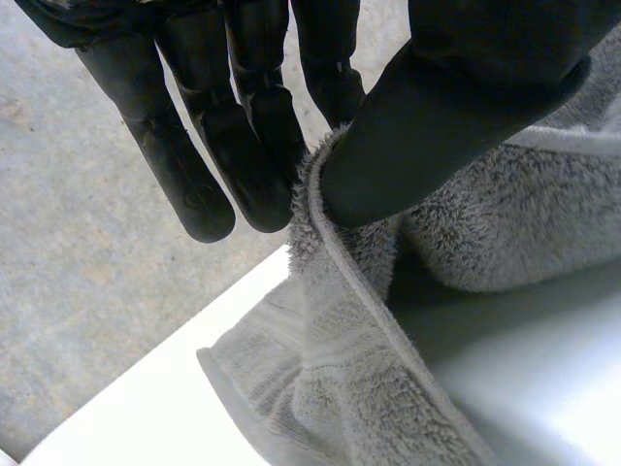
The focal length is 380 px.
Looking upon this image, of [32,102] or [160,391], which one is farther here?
[32,102]

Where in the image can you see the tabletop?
(543,369)

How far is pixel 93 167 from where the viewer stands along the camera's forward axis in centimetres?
58.3

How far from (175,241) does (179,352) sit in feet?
0.609

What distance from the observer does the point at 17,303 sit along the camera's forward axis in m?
0.560

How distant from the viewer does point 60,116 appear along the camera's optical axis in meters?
0.564

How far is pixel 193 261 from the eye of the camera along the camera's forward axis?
64.2 centimetres

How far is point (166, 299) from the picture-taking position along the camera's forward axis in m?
0.631

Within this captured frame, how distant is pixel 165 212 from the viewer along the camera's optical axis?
62.3 cm

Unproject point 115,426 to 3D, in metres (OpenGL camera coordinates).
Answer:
(-0.235, -0.230, -0.455)

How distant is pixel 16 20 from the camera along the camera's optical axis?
1.768 ft

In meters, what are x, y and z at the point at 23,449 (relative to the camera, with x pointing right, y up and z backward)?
(-0.430, -0.318, -0.566)

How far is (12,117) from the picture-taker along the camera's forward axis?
54.4 cm

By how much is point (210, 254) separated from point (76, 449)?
0.319m

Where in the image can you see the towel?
(369, 389)

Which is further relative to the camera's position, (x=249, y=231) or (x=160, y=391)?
(x=249, y=231)

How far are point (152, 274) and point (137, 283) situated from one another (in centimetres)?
2.8

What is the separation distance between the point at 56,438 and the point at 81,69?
1.793 feet
